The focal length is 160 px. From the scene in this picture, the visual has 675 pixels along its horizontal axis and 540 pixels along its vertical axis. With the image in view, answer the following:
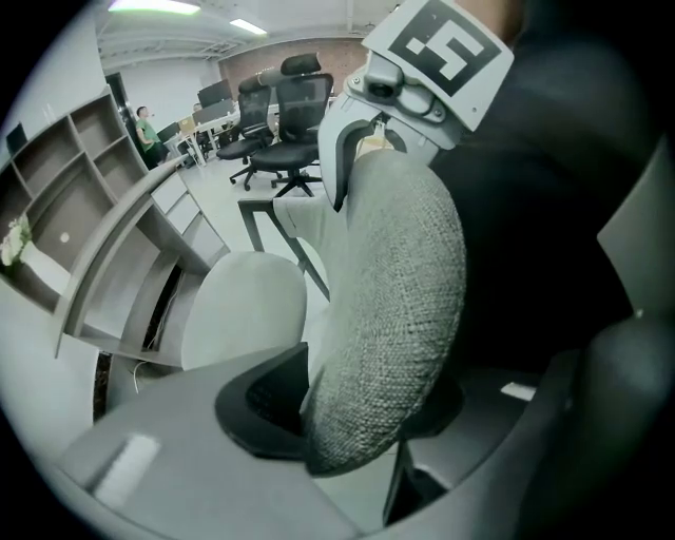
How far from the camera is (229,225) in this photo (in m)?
1.24

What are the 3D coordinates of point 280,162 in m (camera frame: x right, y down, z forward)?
(-0.402, -0.752, 0.973)

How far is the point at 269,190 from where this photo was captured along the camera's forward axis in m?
1.53

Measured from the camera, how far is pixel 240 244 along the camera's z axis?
1122mm

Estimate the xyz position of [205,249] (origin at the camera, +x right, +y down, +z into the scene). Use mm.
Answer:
(-829, -122, 832)

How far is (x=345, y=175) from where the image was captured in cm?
14.9

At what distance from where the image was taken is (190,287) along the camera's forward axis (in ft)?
2.94

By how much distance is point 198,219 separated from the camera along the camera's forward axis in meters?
0.75

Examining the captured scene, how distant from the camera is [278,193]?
1.32m

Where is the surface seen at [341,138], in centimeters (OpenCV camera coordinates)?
(0.4, -11.9, 12.2)

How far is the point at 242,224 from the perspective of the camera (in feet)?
4.08

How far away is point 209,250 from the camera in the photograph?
0.87 meters
